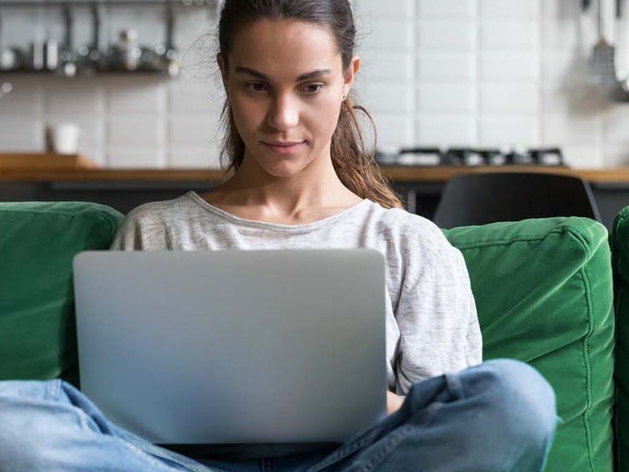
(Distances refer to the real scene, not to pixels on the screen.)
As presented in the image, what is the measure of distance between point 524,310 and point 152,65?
9.83 feet

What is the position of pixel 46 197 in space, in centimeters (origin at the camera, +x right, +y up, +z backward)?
(-89, 13, -375)

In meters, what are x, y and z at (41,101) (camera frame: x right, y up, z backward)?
(-1.07, 0.52, -4.41)

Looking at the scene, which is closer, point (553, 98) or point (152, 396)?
point (152, 396)

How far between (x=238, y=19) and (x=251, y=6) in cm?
3

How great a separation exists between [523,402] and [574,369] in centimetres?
38

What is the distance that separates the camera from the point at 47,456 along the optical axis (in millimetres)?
1214

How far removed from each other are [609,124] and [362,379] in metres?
3.38

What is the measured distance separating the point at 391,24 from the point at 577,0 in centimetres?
73

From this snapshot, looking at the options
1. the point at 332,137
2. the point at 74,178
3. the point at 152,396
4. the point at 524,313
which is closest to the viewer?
the point at 152,396

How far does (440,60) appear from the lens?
4.43 meters

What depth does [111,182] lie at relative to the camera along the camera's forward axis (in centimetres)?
378

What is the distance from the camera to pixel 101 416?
1272 mm

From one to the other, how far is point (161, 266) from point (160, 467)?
228 millimetres

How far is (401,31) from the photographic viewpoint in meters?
4.42

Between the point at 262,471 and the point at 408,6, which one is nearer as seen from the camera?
the point at 262,471

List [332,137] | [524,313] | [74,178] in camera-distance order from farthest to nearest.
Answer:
1. [74,178]
2. [332,137]
3. [524,313]

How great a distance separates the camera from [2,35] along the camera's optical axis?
4431mm

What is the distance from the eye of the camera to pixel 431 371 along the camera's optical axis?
1479 millimetres

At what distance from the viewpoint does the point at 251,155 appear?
174cm

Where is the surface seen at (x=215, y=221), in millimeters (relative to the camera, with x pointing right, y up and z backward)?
(-146, 22, -1663)

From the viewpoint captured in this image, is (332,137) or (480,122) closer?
(332,137)

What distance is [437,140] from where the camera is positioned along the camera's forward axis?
4417 mm
